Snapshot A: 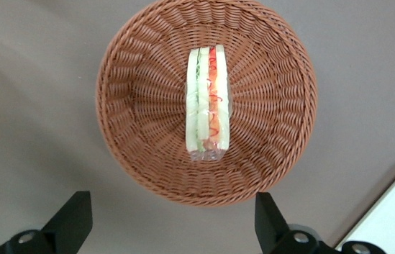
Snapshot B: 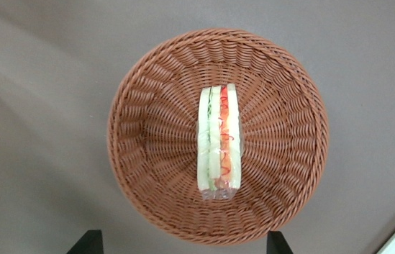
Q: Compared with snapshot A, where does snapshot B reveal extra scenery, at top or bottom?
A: top
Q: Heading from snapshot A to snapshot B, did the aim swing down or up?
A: up
